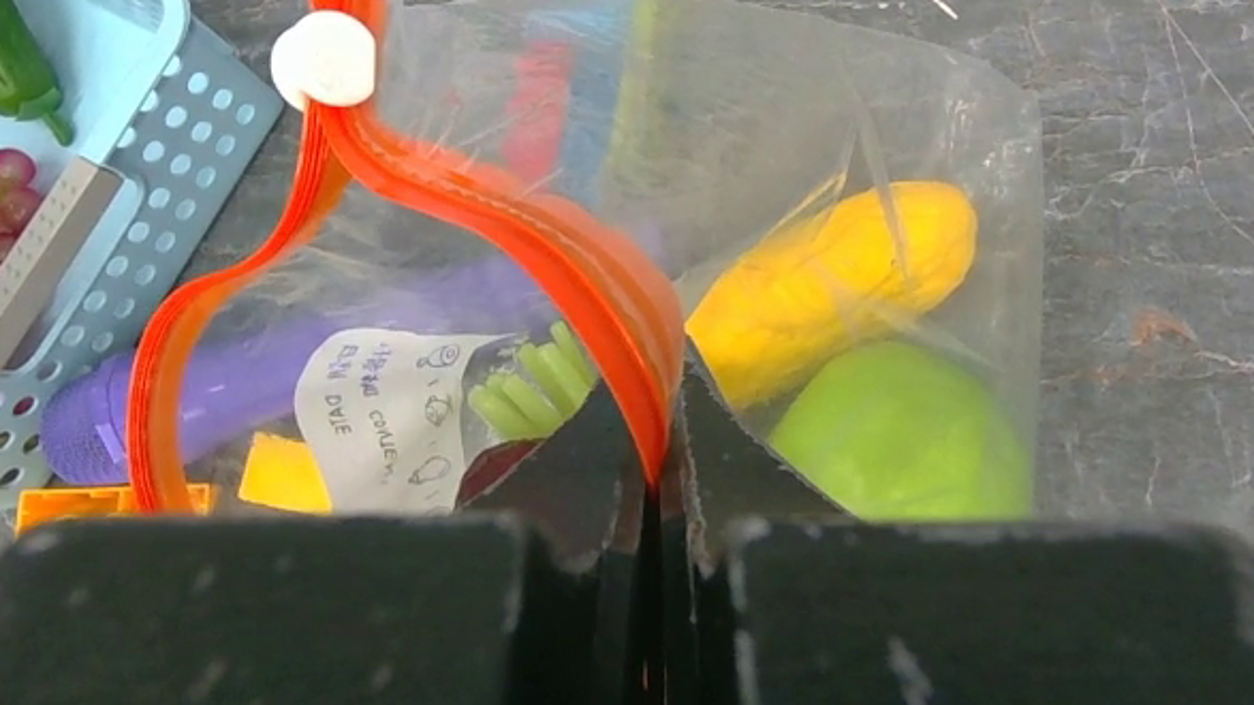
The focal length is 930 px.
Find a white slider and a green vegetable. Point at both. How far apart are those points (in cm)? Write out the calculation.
White slider: at (321, 60), depth ~ 14.2 cm
Green vegetable: at (1, 60), depth ~ 38.4 cm
Offset in the image plane ~ 23.2 cm
Depth offset = 38.4 - 14.2 = 24.2 cm
Distance = sqrt(offset in the image plane**2 + depth offset**2) = sqrt(23.2**2 + 24.2**2) = 33.5 cm
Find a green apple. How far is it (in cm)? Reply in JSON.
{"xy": [894, 434], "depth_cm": 25.7}
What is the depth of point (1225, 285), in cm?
31.1
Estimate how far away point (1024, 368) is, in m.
0.307
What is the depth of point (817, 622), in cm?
3.2
